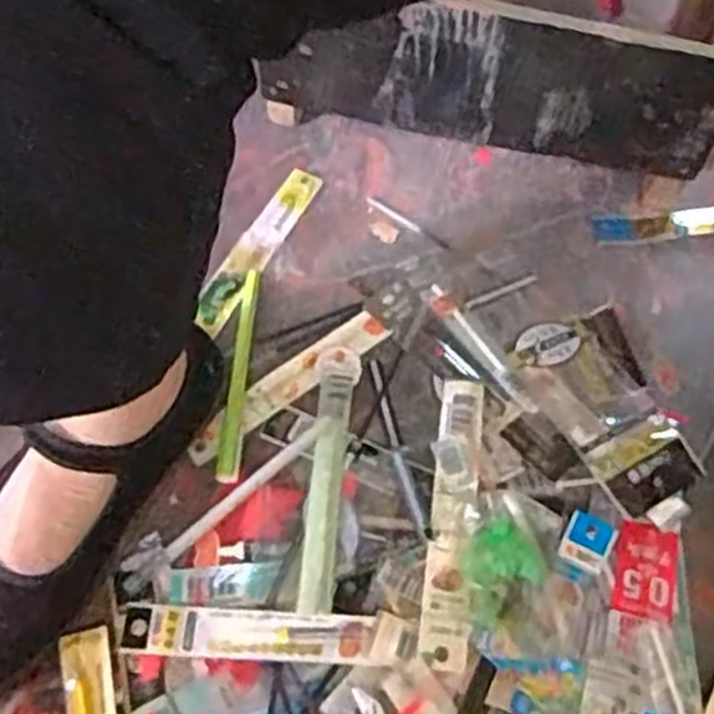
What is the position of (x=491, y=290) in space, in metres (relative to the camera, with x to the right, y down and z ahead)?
(0.092, -0.046, 0.619)

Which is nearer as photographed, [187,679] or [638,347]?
[187,679]

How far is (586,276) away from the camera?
63.5cm

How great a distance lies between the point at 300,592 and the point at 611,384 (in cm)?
24.0

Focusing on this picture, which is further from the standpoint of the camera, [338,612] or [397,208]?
[397,208]

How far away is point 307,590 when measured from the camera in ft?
1.69

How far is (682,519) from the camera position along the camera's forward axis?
55.0 cm

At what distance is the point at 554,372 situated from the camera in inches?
22.90

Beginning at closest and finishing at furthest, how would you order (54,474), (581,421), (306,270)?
(54,474) < (581,421) < (306,270)

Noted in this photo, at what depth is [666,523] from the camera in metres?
0.54

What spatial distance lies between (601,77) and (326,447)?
0.940 feet

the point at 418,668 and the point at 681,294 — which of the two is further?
the point at 681,294

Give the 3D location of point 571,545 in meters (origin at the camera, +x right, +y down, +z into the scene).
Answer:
(0.122, 0.107, 0.521)

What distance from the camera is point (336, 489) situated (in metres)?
0.55

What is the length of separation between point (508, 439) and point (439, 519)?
76mm

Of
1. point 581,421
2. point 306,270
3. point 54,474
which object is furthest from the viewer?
point 306,270

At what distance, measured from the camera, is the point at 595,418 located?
1.868 ft

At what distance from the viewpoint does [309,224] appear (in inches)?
25.35

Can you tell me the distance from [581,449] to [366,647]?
175 millimetres

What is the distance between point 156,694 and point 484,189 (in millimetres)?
404

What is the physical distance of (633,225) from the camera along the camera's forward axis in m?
0.66

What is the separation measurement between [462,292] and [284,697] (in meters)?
0.28

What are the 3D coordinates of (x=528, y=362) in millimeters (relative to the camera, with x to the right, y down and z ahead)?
(110, 3, 583)
